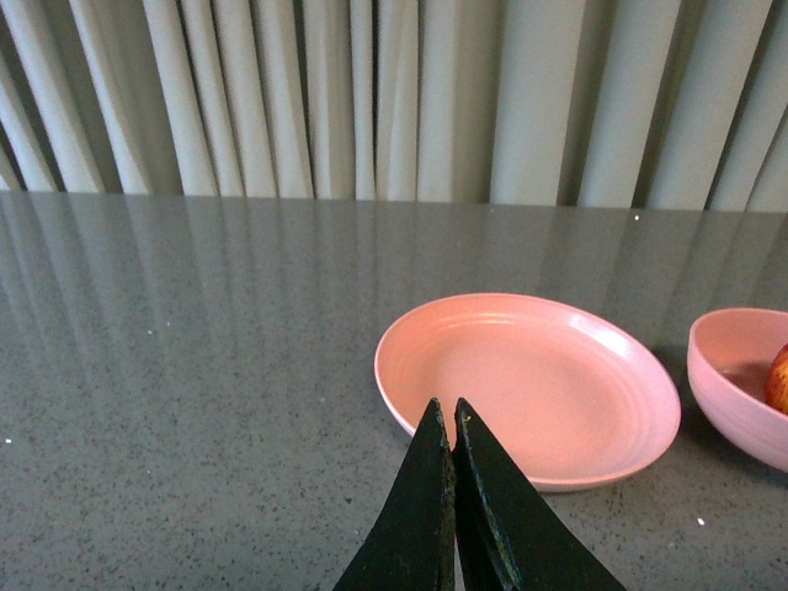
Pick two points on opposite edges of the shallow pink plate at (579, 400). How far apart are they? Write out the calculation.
Physical size ≈ 18.8 cm
Opposite edges: (392, 326), (667, 446)
Size in pixels = √((667 − 392)² + (446 − 326)²) = 300 px
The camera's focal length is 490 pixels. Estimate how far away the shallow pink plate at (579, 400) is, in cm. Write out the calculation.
Distance = focal length × physical size ÷ size in pixels = 490 × 18.8 ÷ 300 = 30.7 cm
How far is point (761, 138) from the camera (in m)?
0.636
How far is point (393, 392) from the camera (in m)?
0.311
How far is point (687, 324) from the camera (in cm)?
43.2
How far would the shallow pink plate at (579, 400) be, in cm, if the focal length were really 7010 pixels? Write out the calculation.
Distance = focal length × physical size ÷ size in pixels = 7010 × 18.8 ÷ 300 = 439.3 cm
